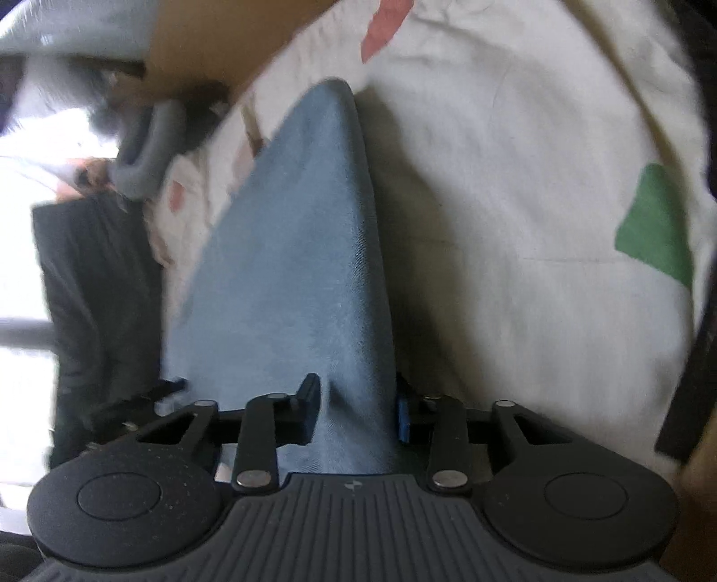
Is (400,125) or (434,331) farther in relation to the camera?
(400,125)

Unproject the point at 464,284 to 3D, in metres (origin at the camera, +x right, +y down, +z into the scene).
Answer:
(0.049, -0.010, 0.145)

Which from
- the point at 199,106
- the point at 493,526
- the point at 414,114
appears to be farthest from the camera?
the point at 199,106

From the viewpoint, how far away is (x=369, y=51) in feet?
0.685

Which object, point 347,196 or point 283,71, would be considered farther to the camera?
point 283,71

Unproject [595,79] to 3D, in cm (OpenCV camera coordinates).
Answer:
(10.0, -9.4, 8.6)

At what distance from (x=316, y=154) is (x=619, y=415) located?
0.202 meters

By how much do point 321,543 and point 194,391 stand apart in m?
0.369

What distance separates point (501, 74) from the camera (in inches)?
4.91

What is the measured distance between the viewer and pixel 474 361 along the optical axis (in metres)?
0.138

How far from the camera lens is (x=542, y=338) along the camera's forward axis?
0.376ft

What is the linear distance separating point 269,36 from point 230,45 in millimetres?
91

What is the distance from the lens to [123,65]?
462mm

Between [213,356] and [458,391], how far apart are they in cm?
26.9

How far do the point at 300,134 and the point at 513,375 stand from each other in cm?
19.3

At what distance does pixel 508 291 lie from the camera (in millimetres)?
128

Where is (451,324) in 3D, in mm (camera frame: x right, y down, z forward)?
(44, 8, 149)

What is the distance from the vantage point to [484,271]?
13.7 centimetres

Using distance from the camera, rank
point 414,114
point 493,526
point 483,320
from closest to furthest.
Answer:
point 493,526, point 483,320, point 414,114

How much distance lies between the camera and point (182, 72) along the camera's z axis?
0.509 metres

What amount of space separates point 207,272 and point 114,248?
618mm

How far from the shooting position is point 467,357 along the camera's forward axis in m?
0.141
